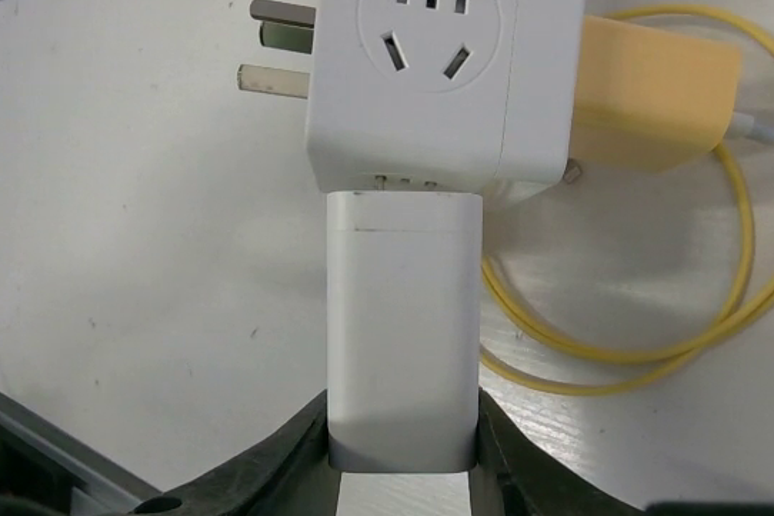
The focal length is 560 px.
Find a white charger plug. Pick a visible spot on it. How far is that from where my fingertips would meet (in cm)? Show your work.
Where the fingertips would meet: at (405, 403), depth ~ 14.9 cm
White charger plug: at (400, 336), depth ~ 11.2 cm
Ahead = object depth - fingertip depth = 11.2 - 14.9 = -3.7 cm
Right of the fingertips ~ 0.0 cm
Down from the fingertips ~ -1.8 cm
Straight-line distance = sqrt(ahead**2 + right**2 + down**2) = sqrt((-3.7)**2 + 0.0**2 + (-1.8)**2) = 4.1 cm
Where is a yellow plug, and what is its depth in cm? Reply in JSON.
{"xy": [657, 93], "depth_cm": 13.7}
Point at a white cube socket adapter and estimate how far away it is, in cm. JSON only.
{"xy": [443, 93], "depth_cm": 11.3}
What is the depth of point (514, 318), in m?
0.21
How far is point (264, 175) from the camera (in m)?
0.29
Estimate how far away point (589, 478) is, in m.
0.20
